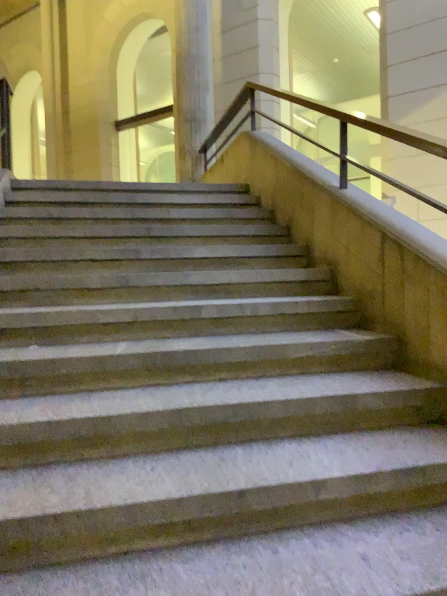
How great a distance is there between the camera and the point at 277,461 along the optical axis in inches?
61.1

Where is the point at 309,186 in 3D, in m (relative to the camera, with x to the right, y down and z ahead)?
(0.55, -0.66, 3.10)

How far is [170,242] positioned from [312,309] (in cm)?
104

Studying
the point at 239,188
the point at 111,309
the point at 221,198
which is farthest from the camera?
the point at 239,188

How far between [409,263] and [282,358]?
68 centimetres

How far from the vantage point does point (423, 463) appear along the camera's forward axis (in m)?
1.52

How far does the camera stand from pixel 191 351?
2.05 meters

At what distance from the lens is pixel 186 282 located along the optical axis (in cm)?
265

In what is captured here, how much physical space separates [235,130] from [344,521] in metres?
3.97

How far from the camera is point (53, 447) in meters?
1.60

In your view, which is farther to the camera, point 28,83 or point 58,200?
point 28,83

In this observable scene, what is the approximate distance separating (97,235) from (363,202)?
5.22 feet

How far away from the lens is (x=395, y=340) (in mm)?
2230

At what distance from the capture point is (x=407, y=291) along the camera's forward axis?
2131 millimetres

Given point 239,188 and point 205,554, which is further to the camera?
point 239,188

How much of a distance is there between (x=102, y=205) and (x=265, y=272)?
4.83 ft

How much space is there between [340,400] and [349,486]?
37 cm

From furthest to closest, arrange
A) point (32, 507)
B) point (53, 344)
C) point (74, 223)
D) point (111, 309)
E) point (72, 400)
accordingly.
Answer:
1. point (74, 223)
2. point (111, 309)
3. point (53, 344)
4. point (72, 400)
5. point (32, 507)

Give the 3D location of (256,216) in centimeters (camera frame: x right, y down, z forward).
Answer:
(25, -56, 372)

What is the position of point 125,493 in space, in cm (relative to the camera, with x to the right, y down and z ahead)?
(-26, 55, 134)

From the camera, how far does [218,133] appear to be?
497 cm

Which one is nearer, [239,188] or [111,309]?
[111,309]

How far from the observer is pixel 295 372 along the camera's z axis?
2.09 m
